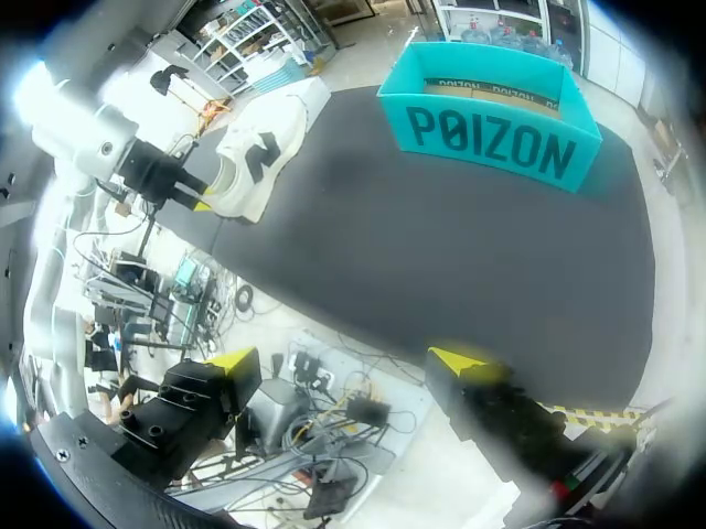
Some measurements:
(1) Give me the range from the camera to the spot at pixel [227, 327]. Report lengths in cm.
Solution: ~163.2 cm.
(2) Please tell me the depth of the spot at pixel [268, 88] as seen from the camera. Report lengths in cm.
Solution: ~204.9 cm.
(3) Taking 20 cm as the threshold, is the spot at pixel [378, 263] beyond it from the camera? Reply YES or NO.
Solution: YES.
